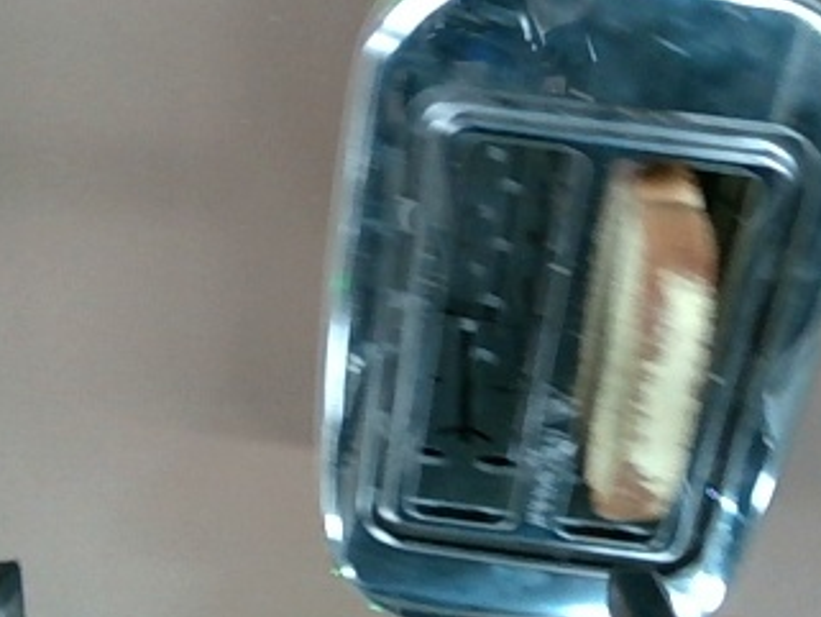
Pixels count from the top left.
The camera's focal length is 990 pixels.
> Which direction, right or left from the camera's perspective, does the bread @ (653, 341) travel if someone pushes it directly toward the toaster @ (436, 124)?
left
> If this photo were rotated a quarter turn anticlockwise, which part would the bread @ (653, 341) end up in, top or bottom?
top
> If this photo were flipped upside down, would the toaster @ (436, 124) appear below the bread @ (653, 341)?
yes
